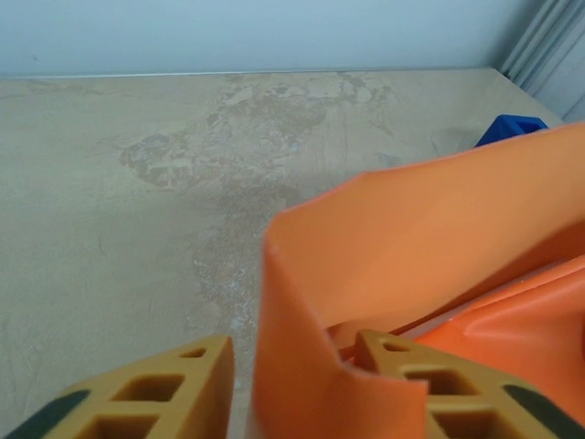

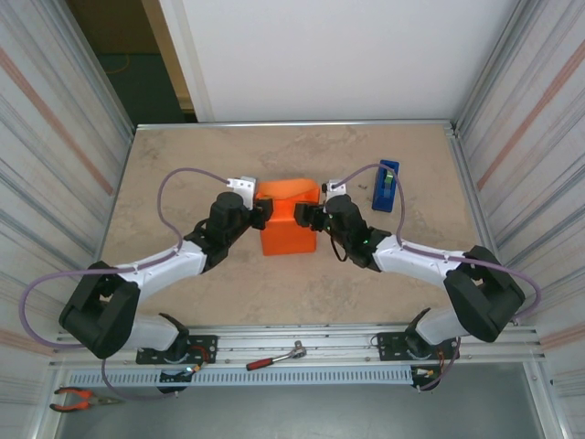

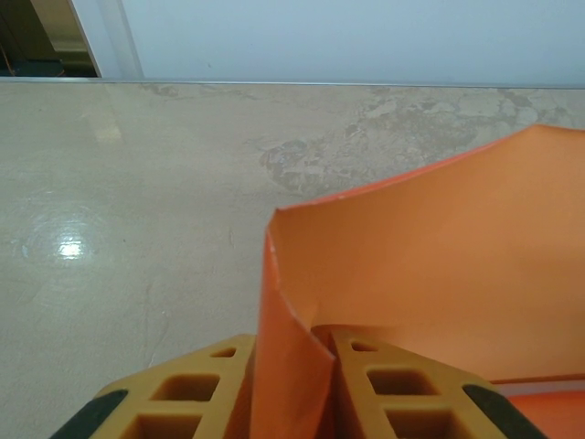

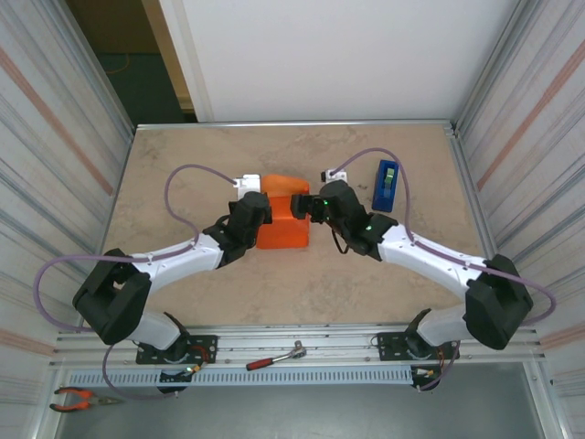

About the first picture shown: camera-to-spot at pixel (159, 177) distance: 33.0 centimetres.
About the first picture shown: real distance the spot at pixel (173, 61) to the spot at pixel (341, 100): 24.8 centimetres.
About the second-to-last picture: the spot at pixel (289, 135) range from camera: 39.2 centimetres.
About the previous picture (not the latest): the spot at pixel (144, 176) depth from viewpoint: 34.6 centimetres.
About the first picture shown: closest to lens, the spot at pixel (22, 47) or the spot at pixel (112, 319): The spot at pixel (112, 319).
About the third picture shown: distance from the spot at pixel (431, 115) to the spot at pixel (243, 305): 32.0 centimetres.
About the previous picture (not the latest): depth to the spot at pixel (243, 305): 26.4 centimetres.
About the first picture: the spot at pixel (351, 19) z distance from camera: 56.0 centimetres.
